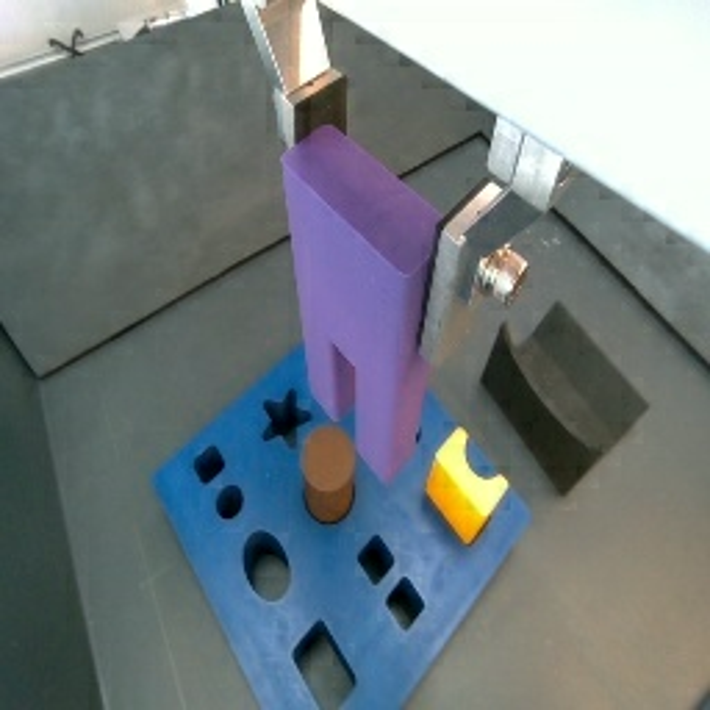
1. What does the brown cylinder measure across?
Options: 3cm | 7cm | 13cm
3cm
